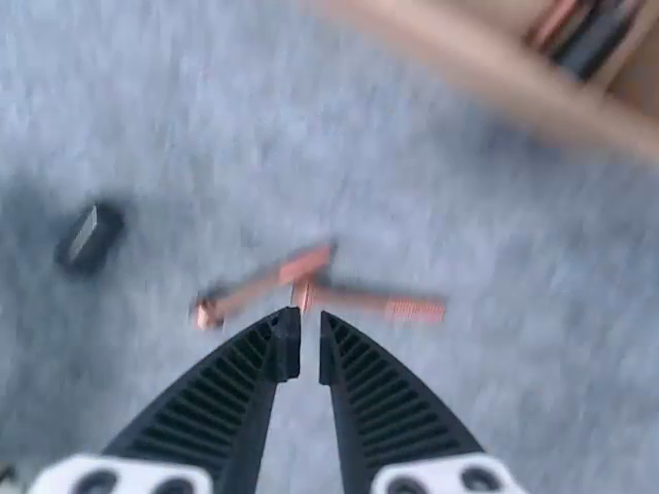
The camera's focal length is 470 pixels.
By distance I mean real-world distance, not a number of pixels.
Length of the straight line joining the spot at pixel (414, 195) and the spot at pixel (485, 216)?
35 millimeters.

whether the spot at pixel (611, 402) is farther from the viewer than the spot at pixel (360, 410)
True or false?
True.

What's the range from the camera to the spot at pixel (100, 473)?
73 millimeters.

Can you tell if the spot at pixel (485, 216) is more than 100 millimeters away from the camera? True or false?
True.

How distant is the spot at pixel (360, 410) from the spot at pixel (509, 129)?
162 millimeters.

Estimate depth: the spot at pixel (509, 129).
211 millimeters.

